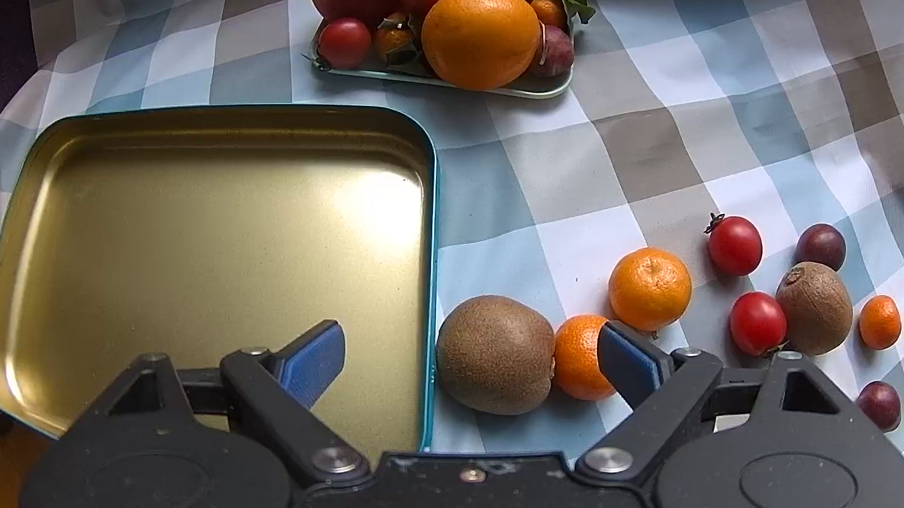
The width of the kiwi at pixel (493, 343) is 2 in.
